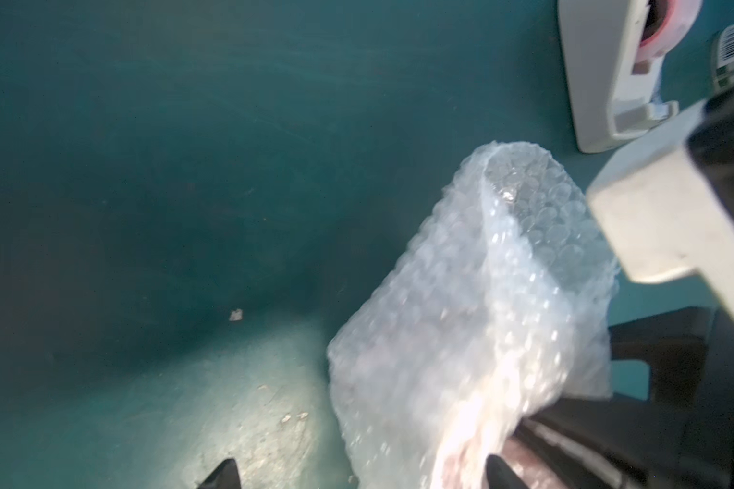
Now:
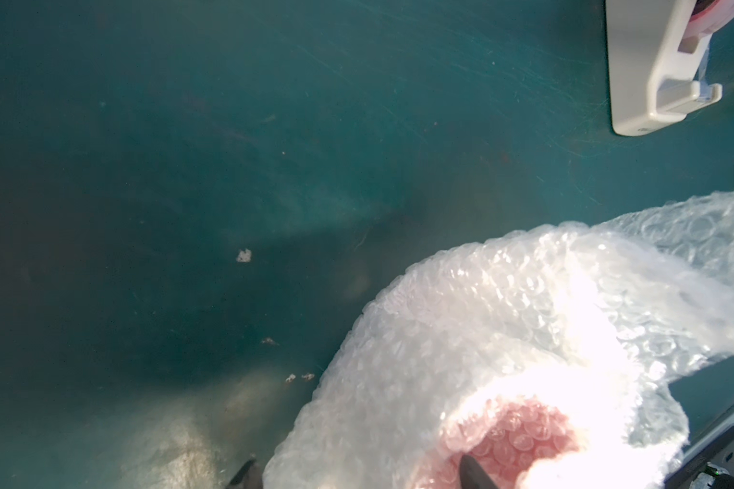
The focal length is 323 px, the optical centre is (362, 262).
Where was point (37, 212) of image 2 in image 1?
[55, 301]
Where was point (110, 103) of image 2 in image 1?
[110, 199]
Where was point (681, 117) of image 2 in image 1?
[642, 133]
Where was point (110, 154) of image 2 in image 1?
[113, 243]
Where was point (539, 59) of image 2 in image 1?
[500, 96]
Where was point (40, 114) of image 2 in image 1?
[52, 218]
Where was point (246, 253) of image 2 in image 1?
[237, 312]
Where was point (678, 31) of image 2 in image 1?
[629, 58]
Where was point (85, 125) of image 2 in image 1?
[90, 221]
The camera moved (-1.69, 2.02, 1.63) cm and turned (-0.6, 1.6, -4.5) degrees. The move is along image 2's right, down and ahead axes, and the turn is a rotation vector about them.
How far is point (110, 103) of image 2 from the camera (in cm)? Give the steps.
In image 1: (110, 199)
Lens distortion: small, but non-square pixels can throw off triangulation
Estimated depth ≈ 12.1 cm
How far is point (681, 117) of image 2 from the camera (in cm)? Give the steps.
In image 1: (642, 133)
Lens distortion: small, but non-square pixels can throw off triangulation
Estimated depth ≈ 23.2 cm
